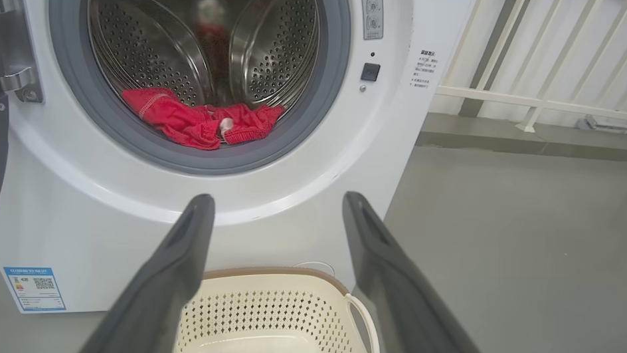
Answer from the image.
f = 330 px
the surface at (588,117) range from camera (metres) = 1.75
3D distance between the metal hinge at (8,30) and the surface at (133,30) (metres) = 0.35
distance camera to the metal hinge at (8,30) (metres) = 0.27
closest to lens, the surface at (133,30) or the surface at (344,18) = surface at (344,18)
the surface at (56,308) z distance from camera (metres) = 0.51
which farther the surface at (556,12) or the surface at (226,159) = surface at (556,12)
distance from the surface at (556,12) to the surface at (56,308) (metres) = 1.90
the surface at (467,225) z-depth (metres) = 1.01
